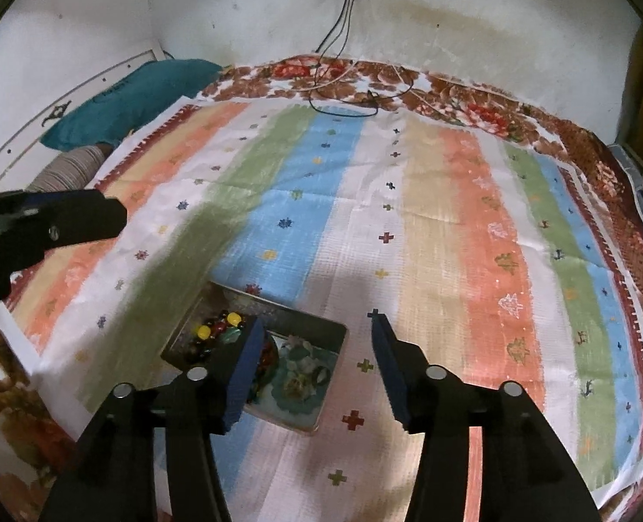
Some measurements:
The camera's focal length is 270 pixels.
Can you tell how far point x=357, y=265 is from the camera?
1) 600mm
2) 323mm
2
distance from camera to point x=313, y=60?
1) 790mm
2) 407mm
1
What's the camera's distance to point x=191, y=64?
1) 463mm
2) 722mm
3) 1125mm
2
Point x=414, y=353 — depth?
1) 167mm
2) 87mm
2
